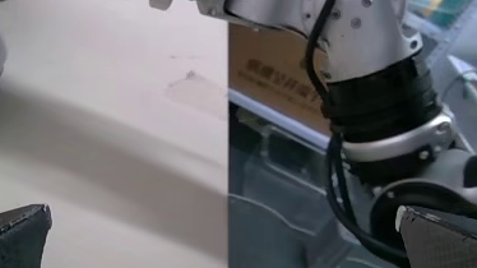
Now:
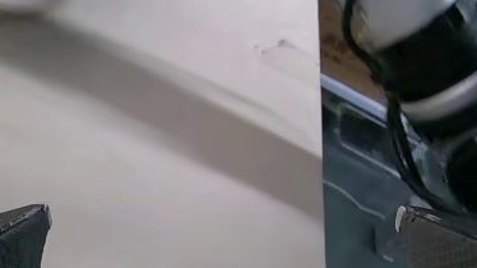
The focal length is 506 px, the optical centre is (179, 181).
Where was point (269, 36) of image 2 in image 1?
[176, 69]
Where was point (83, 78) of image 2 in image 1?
out of view
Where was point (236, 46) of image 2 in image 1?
[143, 81]
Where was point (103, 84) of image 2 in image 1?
[0, 126]
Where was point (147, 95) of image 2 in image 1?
[46, 135]
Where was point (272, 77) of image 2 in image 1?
[178, 110]
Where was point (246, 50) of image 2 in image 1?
[153, 85]
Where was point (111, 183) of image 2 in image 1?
hidden
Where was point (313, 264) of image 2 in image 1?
out of view
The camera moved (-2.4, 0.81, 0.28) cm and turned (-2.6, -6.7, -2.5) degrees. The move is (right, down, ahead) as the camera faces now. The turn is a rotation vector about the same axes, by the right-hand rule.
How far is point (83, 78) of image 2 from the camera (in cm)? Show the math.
Same point in image 1: out of view, so can't triangulate
Depth by eye ≈ 30.3 cm
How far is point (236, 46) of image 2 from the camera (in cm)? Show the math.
Same point in image 1: (143, 81)
Lens distortion: small
With the camera's turn undone = (143, 81) rotated by (2.6, 6.7, 2.5) degrees = (207, 57)
Parallax in x = 207 − 236 = -29 px
Pixels from centre = 207 − 179 = 28 px
Depth = (focal length × move right − pixels from centre × move ahead) / parallax = (506 × (-2.4) − 28 × 0.28) / (-29) = (-1214.4 − 7.84) / (-29) = -1222.24 / (-29) = 42.1 cm
